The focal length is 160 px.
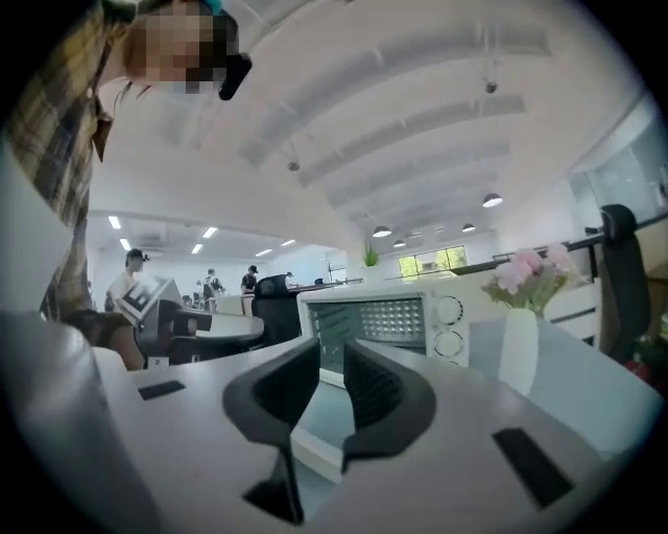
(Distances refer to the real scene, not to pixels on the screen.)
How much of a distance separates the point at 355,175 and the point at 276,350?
13.179ft

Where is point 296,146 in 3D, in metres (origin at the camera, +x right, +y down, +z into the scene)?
(-0.699, -2.160, 2.431)

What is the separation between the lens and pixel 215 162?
6.579 ft

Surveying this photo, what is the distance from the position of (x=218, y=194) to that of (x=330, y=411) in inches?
119.80

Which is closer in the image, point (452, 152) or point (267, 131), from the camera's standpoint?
point (267, 131)

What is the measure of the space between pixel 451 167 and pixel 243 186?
4.484 m

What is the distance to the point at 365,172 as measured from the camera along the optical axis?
3.327m

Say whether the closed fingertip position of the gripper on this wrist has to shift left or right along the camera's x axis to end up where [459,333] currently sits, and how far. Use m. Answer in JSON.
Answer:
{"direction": "right", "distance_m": 0.226}

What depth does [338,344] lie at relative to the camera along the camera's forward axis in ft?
1.753

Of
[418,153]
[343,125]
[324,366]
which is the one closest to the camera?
[324,366]

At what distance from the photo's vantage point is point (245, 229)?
260.5 centimetres

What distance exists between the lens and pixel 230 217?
91.26 inches

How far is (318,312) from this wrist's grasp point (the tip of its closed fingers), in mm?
390

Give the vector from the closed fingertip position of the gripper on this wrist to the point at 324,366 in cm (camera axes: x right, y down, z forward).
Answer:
(-2.8, 26.3, 33.5)

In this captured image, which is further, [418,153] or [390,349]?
[418,153]

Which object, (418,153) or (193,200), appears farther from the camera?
(418,153)

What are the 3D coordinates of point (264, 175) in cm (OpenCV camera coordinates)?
(-146.0, -184.9, 284.3)

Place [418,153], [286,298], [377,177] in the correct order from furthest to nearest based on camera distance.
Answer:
1. [377,177]
2. [418,153]
3. [286,298]

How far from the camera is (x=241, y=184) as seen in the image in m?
2.450

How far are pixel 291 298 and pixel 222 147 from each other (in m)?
2.915

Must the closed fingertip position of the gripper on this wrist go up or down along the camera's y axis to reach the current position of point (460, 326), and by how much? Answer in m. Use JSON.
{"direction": "down", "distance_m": 0.055}

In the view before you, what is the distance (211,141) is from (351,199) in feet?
11.516

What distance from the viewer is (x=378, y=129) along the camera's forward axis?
226.7 cm

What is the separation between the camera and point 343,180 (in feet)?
11.736

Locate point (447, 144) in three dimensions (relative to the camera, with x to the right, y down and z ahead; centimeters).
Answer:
(226.7, -245.5, 233.0)

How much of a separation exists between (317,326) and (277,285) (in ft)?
2.508

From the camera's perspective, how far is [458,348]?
21.7cm
